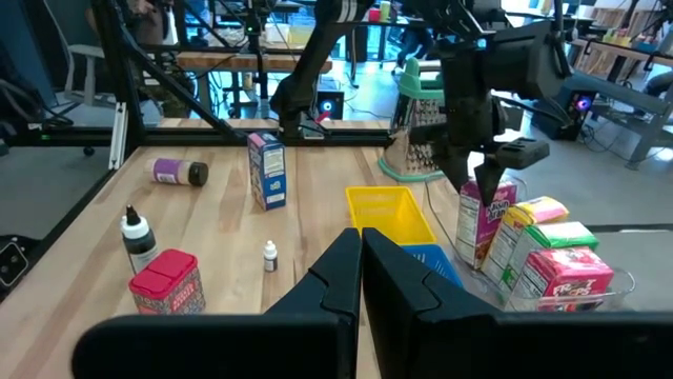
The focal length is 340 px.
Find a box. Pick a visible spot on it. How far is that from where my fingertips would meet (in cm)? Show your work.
Where the fingertips would meet: pixel (367, 247), depth ≈ 10.9 cm
Box: pixel (265, 147), depth ≈ 55.7 cm
Ahead = object depth - fingertip depth = 55.7 - 10.9 = 44.8 cm
Right of the fingertips ≈ -12.3 cm
Down from the fingertips ≈ -8.6 cm
Total distance = √(ahead² + right² + down²) = √(44.8² + (-12.3)² + (-8.6)²) = 47.2 cm
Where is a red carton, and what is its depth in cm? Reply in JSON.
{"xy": [166, 288], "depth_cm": 35.6}
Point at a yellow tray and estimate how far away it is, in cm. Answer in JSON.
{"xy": [384, 208], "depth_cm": 60.5}
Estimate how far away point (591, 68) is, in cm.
315.3
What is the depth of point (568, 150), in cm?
298.9
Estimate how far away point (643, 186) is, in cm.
249.4
